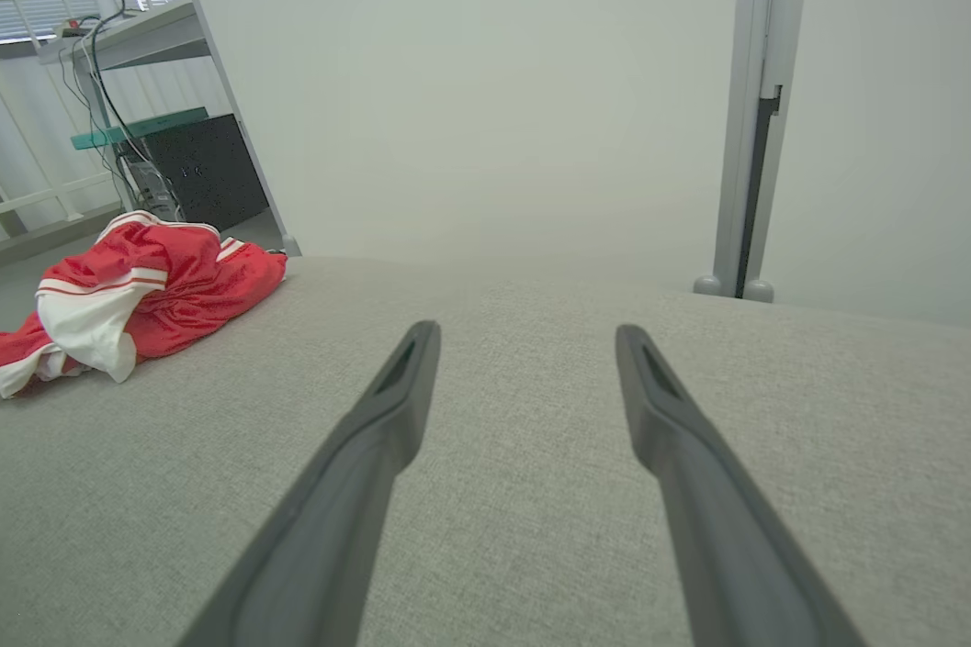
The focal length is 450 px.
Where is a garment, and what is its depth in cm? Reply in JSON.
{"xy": [125, 297], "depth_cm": 36.4}
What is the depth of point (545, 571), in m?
0.195
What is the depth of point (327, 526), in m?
0.061
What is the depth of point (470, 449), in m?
0.258
